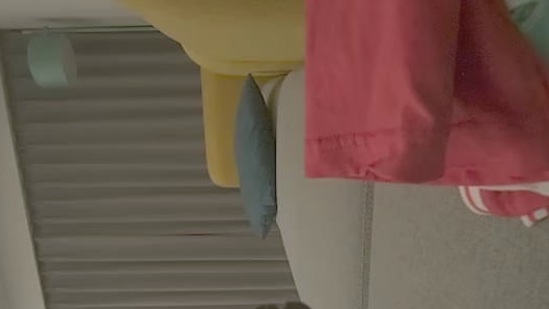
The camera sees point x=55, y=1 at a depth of 2.64 metres.
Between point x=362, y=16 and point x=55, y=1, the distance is 2.76 metres.
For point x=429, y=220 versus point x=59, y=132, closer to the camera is point x=429, y=220.
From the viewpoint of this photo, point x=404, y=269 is 0.32 metres away.
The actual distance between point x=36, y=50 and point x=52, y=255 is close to 1.60 metres.
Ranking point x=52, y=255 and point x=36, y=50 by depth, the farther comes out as point x=52, y=255.
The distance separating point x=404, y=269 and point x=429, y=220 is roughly 0.05 metres.
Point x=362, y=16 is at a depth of 0.19 metres.
